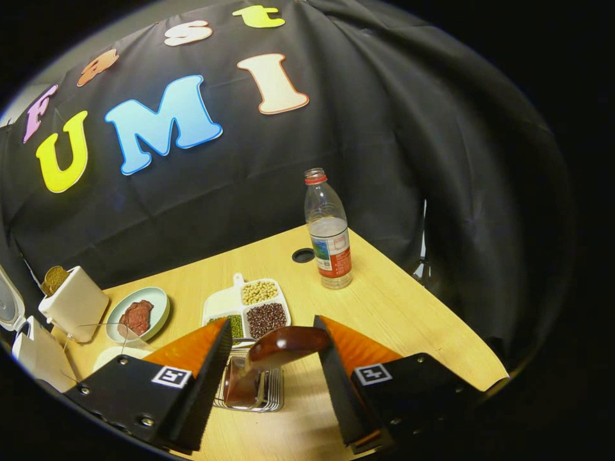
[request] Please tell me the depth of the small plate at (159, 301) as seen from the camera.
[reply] 37.0 cm.
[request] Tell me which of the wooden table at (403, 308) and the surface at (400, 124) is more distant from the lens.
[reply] The surface at (400, 124).
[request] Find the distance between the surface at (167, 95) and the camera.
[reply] 39.3 cm.
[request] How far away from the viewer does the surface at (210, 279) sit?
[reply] 44.5 cm.
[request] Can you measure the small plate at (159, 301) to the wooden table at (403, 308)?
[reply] 51.1 cm.
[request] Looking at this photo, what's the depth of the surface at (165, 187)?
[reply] 49.2 cm.
